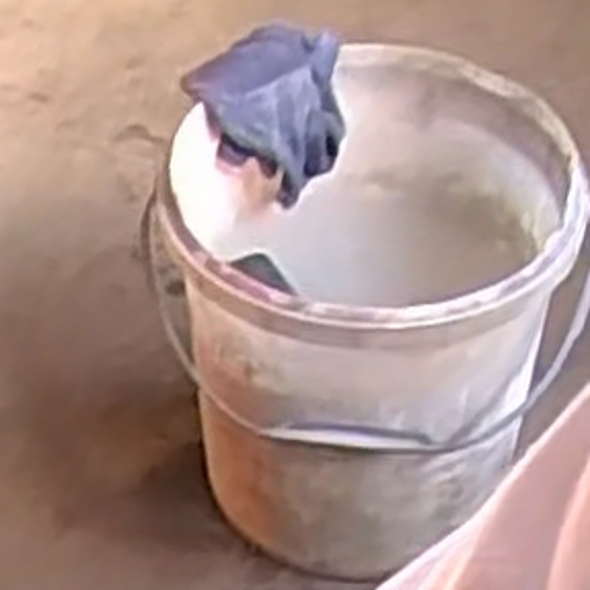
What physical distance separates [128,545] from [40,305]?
0.322 metres

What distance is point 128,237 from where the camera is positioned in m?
1.472

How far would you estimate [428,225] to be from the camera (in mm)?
1211

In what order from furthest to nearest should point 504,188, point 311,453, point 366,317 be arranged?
point 504,188 > point 311,453 > point 366,317

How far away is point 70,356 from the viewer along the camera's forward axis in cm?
135.7

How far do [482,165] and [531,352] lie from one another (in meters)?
0.235

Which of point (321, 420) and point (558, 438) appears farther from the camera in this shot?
point (321, 420)

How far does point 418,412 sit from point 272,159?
24.6cm

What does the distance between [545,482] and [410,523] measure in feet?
2.681

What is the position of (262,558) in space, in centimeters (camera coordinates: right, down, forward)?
(-2.6, 21.0, 116.5)

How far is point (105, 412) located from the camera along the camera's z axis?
1.304 meters

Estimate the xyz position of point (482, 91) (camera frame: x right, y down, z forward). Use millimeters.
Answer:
(142, -153, 1149)

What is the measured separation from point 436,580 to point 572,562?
4.4cm

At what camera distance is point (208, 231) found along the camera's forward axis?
116.5 cm

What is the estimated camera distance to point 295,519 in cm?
112.2

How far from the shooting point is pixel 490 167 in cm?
118.7

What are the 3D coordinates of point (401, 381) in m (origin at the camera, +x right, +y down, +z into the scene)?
(0.072, 0.059, 1.002)

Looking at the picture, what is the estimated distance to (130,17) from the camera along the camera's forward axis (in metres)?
1.743

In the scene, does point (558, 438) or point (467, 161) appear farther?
point (467, 161)

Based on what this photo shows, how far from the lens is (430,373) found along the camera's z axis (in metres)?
1.002

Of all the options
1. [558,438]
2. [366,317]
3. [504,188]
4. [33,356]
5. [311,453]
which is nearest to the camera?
[558,438]

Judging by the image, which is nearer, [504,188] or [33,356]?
[504,188]

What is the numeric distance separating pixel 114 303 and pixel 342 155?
32.5 cm
